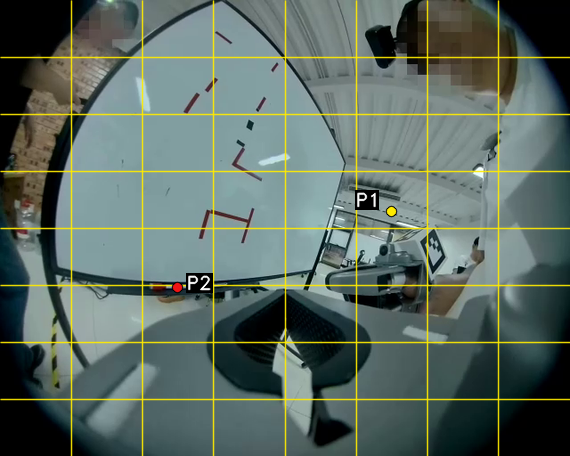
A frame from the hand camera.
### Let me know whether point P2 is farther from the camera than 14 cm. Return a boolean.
True

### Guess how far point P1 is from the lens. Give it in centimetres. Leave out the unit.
378.3

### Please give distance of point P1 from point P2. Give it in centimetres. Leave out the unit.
521.9

